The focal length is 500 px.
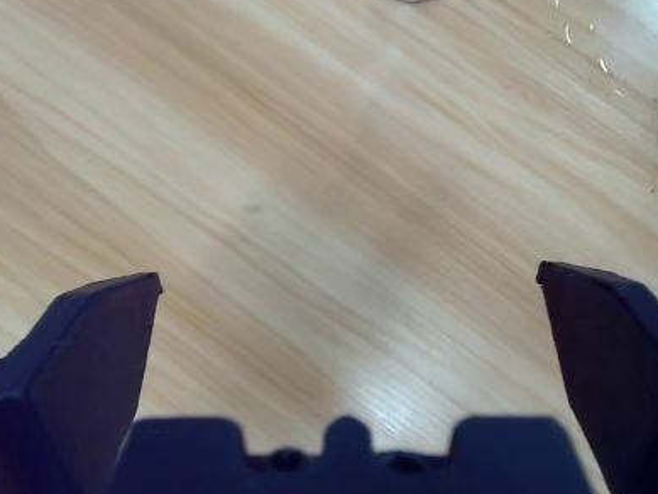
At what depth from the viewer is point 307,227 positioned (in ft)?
1.034

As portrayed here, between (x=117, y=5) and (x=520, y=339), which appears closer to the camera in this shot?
(x=520, y=339)

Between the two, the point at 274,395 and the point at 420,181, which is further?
the point at 420,181

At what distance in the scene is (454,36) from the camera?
0.337 m

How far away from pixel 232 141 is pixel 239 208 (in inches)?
1.71

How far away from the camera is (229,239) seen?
0.315 metres

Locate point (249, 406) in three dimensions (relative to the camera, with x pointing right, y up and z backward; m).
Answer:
(-0.048, -0.096, -0.296)

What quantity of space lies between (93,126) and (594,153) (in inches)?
12.45

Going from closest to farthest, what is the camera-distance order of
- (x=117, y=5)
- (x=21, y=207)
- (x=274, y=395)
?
(x=274, y=395)
(x=21, y=207)
(x=117, y=5)

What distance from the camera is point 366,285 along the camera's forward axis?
30.9cm

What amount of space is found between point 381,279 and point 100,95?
21.1 centimetres

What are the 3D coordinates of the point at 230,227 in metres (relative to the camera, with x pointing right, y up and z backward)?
(-0.061, 0.012, -0.316)

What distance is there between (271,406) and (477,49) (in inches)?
10.28

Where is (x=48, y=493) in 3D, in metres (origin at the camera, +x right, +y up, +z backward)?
(-0.045, -0.039, -0.077)

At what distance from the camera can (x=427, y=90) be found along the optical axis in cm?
33.0

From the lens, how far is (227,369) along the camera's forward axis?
0.300 metres

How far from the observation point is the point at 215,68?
33.4 centimetres

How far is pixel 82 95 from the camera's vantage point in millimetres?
332

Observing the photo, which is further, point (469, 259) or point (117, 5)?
point (117, 5)

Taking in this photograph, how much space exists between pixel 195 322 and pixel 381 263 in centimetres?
12.0

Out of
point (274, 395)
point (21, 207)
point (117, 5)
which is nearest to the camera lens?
point (274, 395)

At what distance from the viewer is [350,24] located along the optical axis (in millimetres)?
339

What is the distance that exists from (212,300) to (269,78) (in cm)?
14.5
